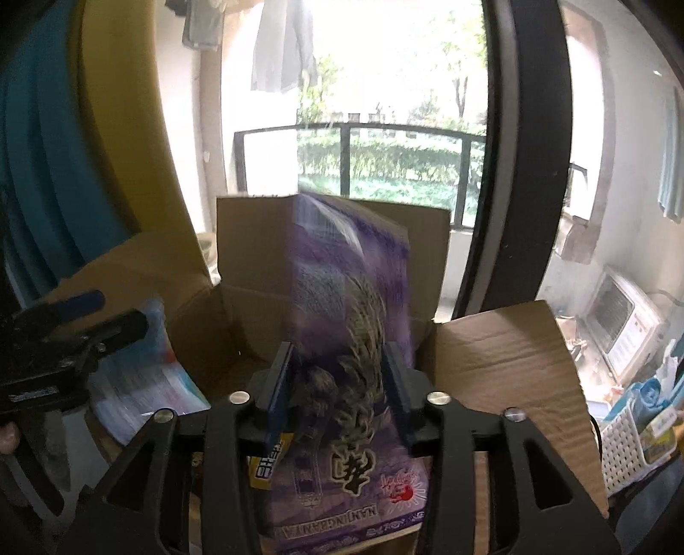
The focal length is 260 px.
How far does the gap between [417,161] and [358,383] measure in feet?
5.381

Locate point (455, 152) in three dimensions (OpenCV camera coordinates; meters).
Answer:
(0.724, -0.783, 1.373)

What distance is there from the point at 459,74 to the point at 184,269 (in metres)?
1.772

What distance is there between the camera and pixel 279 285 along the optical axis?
0.970 ft

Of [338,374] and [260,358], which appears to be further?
[260,358]

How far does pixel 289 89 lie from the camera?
2.502ft

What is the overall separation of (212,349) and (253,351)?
0.210ft

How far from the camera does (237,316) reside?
0.334 meters

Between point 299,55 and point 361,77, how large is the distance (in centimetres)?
81.2

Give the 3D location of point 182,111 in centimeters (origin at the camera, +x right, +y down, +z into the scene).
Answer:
(-96.2, -104.3, 117.0)

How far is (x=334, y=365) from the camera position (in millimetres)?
106

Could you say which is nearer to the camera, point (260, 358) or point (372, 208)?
point (372, 208)

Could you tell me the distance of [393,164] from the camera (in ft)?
4.953

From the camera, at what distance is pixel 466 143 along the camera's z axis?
131.7 centimetres

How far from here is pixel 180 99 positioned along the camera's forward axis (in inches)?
43.58

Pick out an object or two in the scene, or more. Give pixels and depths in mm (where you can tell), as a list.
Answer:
- white slotted basket [629,444]
- purple snack bag [346,308]: 110 mm

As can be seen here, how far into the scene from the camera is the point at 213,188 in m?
1.613

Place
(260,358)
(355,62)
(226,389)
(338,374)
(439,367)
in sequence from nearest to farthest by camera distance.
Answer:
(338,374) < (439,367) < (226,389) < (260,358) < (355,62)
